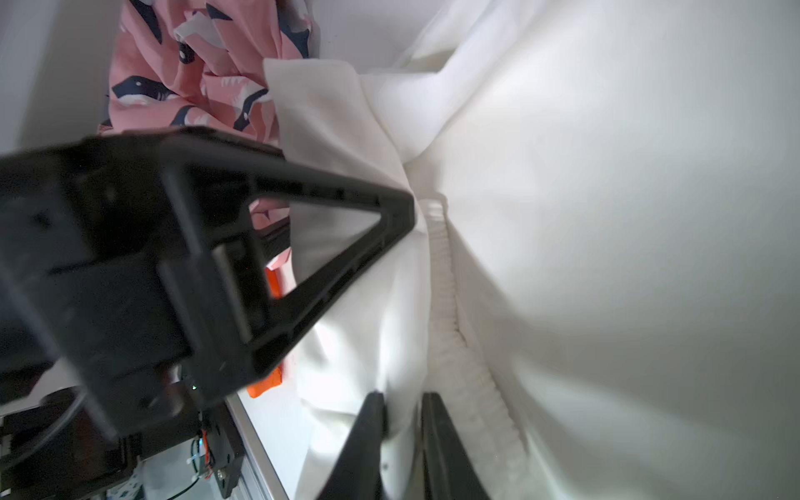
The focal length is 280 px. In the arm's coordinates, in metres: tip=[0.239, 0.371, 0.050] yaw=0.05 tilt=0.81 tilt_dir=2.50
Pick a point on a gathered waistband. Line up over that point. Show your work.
Gathered waistband: at (449, 303)
Going straight down, the gripper lands at: (402, 407)
Offset right in the picture ≈ -0.003 m
Offset up in the picture ≈ 0.028 m
Picture right, in the arm's axes = (cos(yaw), sin(yaw)) = (cos(0.05), sin(0.05)) = (0.999, 0.050)
Picture up, in the arm's axes = (-sin(yaw), cos(yaw)) = (-0.050, 0.999)
Move = offset right × picture right + offset up × picture up = -0.003 × (0.999, 0.050) + 0.028 × (-0.050, 0.999) = (-0.004, 0.028) m
Target = tip + move = (0.239, 0.371) + (-0.004, 0.028) = (0.235, 0.399) m
Distance to move = √((-0.004)² + 0.028²) = 0.028 m
Lined up to begin with (within 0.02 m)? 0.028 ≥ 0.02, so no
